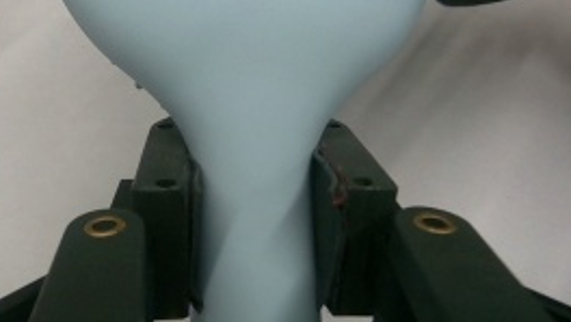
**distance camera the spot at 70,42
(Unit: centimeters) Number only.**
18.9

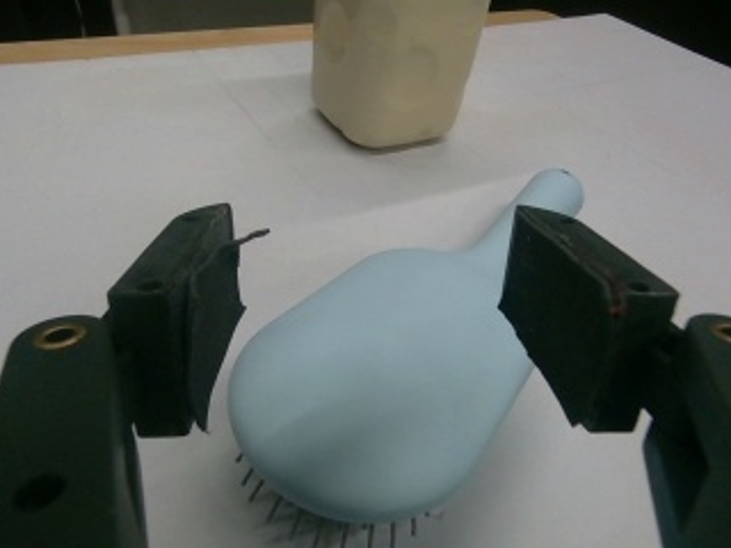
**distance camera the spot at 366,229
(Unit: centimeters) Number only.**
25.0

